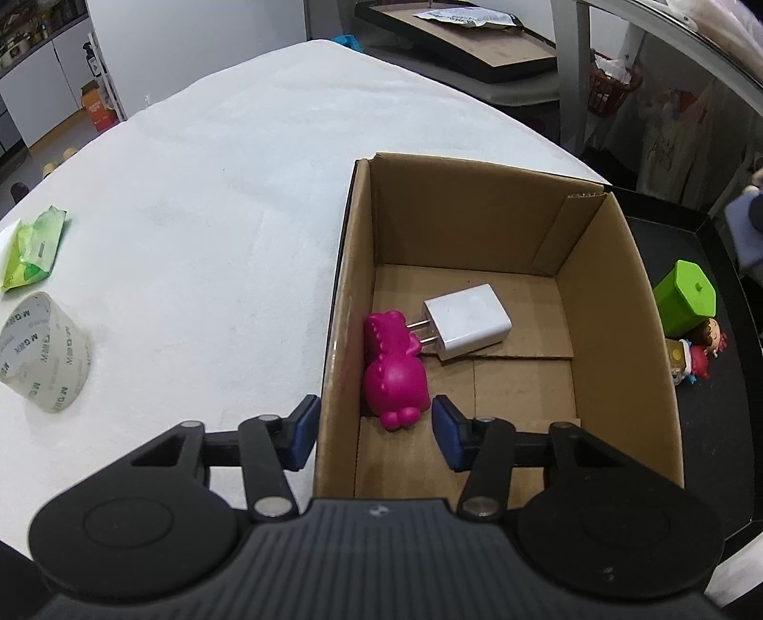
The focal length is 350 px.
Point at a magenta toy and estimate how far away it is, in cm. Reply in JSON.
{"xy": [396, 390], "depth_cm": 17.4}
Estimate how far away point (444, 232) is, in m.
0.21
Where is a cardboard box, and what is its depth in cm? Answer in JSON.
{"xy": [430, 227], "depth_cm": 21.2}
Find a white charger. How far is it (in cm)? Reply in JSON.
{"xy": [470, 319], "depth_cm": 20.1}
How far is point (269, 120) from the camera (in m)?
0.37
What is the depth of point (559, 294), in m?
0.23
